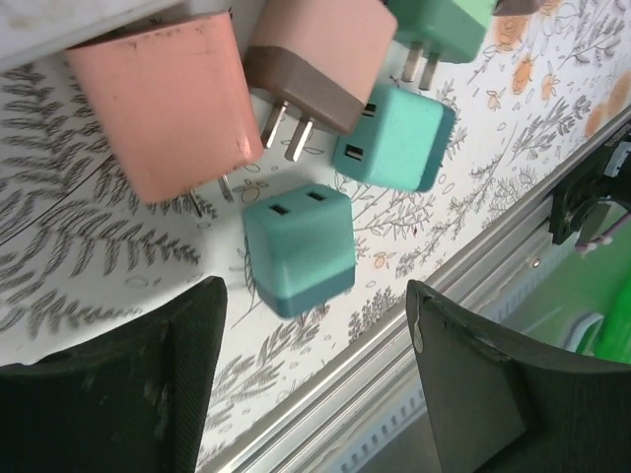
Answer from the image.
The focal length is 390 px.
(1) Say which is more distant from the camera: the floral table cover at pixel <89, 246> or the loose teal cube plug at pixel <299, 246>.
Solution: The loose teal cube plug.
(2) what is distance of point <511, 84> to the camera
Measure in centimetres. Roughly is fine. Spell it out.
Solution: Twenty-three centimetres.
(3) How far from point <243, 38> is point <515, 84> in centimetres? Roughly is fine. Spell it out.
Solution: Nineteen centimetres.
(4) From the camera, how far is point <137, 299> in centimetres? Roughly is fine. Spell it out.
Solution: Fifteen centimetres.
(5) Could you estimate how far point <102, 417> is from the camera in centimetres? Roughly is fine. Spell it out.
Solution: Seven centimetres.
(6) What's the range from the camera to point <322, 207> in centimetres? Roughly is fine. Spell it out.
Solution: Fifteen centimetres.
